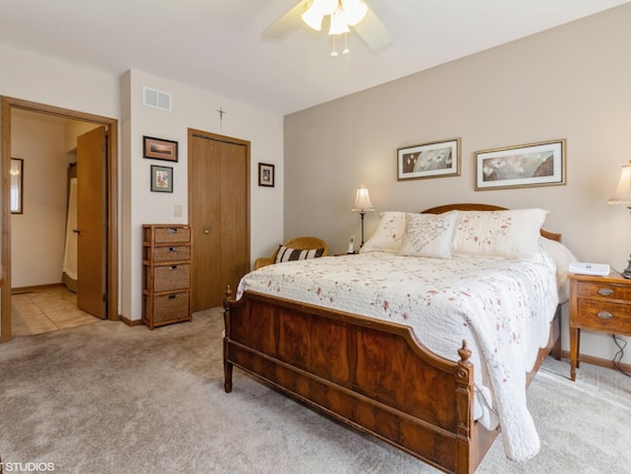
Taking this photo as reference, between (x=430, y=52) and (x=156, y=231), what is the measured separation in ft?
10.2

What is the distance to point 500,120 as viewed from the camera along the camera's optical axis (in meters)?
2.99

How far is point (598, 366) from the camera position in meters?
2.54

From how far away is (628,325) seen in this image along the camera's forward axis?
2.10 metres

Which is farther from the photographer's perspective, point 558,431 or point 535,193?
point 535,193

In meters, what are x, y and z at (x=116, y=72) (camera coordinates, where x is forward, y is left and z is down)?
(3.59, 2.07, -1.72)

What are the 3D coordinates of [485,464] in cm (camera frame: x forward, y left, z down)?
(151, -76, 102)

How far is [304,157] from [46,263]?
448 centimetres

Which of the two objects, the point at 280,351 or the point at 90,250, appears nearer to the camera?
the point at 280,351

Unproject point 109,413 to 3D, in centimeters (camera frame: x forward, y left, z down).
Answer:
(194, 117, 100)

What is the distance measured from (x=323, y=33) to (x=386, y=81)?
1168 mm

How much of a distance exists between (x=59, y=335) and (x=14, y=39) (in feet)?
8.71

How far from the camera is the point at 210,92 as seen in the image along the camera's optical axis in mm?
4102

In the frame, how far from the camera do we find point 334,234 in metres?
4.34

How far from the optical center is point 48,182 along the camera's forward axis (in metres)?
5.47

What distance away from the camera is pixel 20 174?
520 centimetres

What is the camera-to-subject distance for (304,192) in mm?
4690

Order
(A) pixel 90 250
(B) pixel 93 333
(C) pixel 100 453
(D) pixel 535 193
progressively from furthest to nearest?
1. (A) pixel 90 250
2. (B) pixel 93 333
3. (D) pixel 535 193
4. (C) pixel 100 453

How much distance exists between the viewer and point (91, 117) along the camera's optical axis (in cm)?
354

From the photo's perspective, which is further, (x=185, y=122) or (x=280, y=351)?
(x=185, y=122)

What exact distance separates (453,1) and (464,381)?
8.11 ft

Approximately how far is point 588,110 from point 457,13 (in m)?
1.24

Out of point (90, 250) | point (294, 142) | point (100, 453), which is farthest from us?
point (294, 142)
